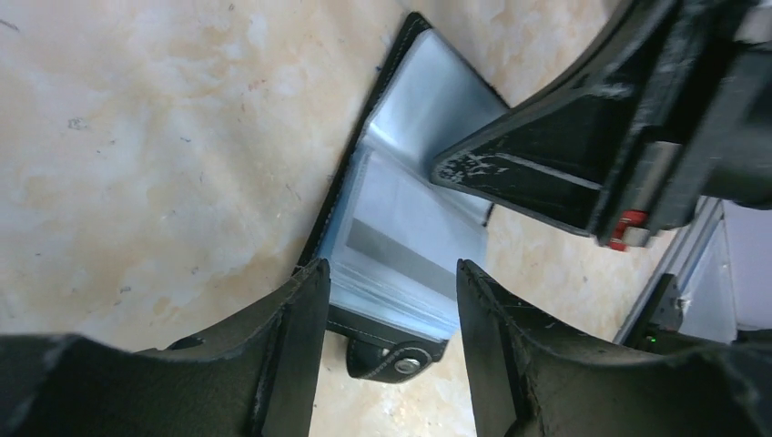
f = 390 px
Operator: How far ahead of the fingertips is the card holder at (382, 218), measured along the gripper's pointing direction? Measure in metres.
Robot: 0.031 metres
